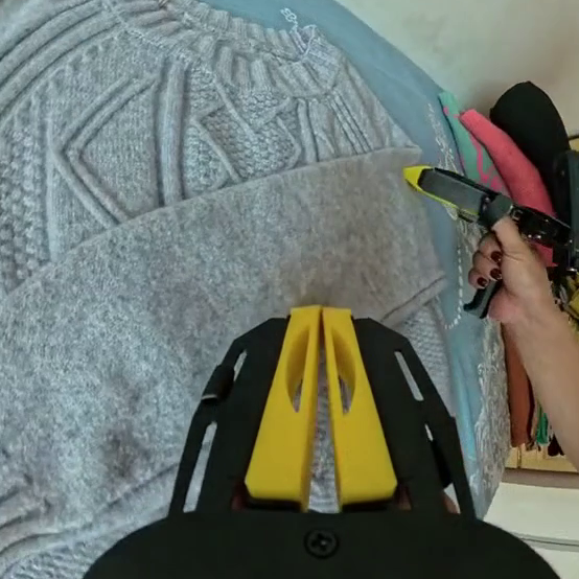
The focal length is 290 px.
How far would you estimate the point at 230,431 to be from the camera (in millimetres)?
72

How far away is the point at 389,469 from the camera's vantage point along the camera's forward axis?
0.195 ft

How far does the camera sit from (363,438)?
0.07m

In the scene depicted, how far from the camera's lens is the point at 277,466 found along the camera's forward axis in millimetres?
63

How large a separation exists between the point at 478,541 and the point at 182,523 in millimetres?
60

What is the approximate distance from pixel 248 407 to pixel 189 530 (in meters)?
0.04

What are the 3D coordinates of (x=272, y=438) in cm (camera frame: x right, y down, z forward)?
(-0.5, 3.8, 7.0)

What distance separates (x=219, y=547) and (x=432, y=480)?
1.96 inches

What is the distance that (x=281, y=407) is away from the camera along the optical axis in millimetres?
78

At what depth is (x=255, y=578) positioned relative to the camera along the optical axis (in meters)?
0.04

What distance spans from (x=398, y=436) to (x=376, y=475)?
1.3 centimetres

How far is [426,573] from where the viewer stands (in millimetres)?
33

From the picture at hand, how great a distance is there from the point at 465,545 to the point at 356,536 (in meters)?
0.02

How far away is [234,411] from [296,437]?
0.02 meters

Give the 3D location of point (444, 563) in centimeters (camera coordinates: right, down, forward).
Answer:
(2.8, 5.0, 3.4)

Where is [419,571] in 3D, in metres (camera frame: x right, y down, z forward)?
(0.022, 0.050, 0.034)

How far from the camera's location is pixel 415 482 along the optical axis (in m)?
0.06

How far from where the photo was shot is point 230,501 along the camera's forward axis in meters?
0.06
